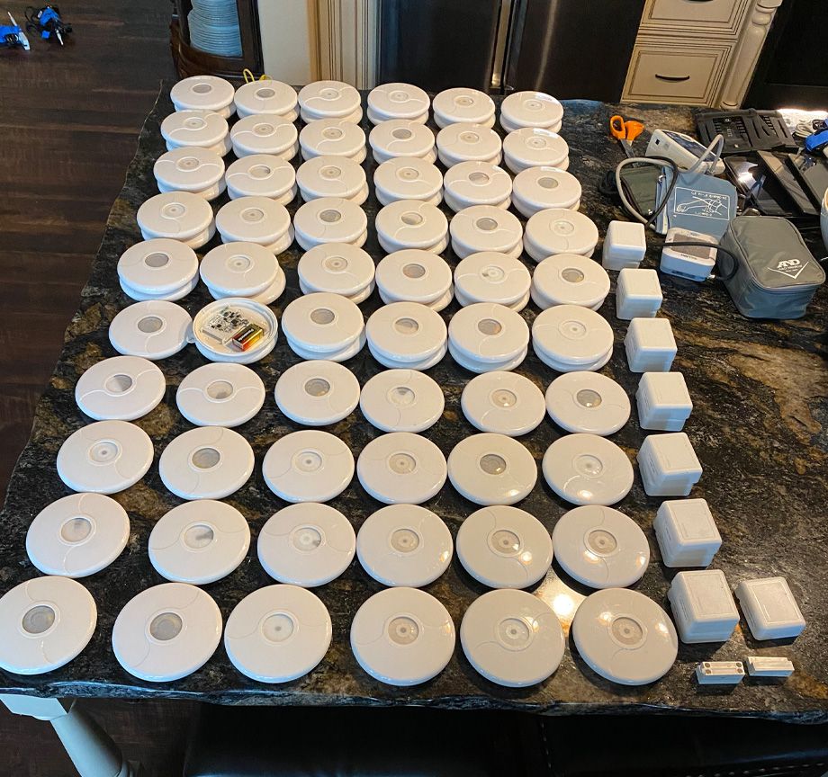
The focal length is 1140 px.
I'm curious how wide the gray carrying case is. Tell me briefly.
Approximately 0.16 m.

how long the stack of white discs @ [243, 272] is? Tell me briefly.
Approximately 0.12 m.

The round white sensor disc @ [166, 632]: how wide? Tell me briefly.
Roughly 0.13 m.

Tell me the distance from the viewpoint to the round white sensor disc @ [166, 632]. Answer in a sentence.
The camera is 1.28 m from the round white sensor disc @ [166, 632].

